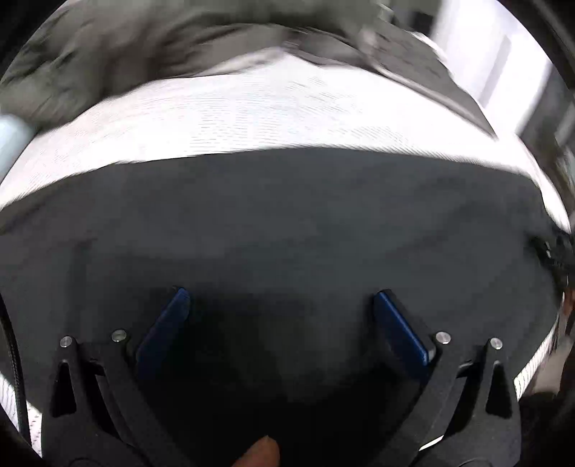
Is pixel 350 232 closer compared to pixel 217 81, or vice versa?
pixel 350 232

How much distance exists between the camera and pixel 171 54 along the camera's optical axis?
304mm

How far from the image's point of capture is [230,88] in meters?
0.30

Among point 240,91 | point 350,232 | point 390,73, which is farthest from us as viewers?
point 390,73

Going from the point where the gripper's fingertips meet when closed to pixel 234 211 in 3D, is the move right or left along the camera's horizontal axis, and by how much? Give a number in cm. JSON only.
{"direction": "left", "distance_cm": 3.1}

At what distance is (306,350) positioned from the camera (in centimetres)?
10.4

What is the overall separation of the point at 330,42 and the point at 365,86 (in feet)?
0.72

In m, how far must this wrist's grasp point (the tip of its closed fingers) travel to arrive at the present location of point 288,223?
0.04

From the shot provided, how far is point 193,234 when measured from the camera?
0.13 meters

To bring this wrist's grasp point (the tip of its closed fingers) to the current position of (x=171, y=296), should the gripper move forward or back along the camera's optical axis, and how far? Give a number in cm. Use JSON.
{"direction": "back", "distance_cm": 3.7}

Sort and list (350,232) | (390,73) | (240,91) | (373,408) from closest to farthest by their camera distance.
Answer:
(373,408) < (350,232) < (240,91) < (390,73)

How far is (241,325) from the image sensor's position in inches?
4.20

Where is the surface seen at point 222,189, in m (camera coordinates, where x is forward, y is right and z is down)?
(0.154, -0.043, -0.029)

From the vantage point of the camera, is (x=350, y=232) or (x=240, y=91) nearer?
(x=350, y=232)

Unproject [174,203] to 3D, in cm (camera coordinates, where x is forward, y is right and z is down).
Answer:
(14.0, -7.5, -1.8)

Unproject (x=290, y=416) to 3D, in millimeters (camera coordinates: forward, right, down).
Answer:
(83, 4, 95)

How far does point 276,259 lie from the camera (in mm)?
131

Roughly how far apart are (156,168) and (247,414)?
0.611 feet

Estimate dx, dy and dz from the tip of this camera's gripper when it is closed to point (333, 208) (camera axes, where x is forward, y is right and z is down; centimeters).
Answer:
(2.1, 3.6, -5.0)

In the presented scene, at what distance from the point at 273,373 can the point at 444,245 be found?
155 millimetres

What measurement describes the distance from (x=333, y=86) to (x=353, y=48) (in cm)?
29.7

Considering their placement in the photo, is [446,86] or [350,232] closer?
[350,232]

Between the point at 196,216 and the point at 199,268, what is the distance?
0.123 ft

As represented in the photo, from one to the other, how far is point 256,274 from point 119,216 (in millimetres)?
110

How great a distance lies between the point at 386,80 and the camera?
46.4 centimetres

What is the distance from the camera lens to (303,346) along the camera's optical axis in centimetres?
10.5

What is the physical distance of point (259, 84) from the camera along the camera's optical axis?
31.9 centimetres
